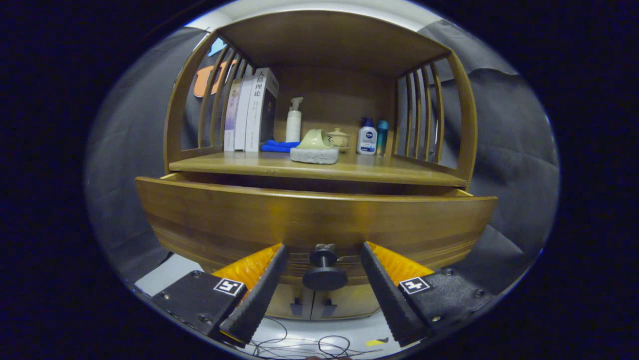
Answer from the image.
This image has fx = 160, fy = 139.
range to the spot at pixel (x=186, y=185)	11.8 centimetres
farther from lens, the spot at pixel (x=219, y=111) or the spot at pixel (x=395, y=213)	The spot at pixel (x=219, y=111)
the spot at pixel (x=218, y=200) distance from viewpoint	12.2 centimetres
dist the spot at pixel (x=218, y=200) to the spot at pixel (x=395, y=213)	16.0 centimetres
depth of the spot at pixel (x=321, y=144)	22.1 centimetres
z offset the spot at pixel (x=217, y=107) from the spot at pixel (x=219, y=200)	15.3 centimetres
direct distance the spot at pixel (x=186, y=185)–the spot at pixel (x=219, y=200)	4.9 centimetres
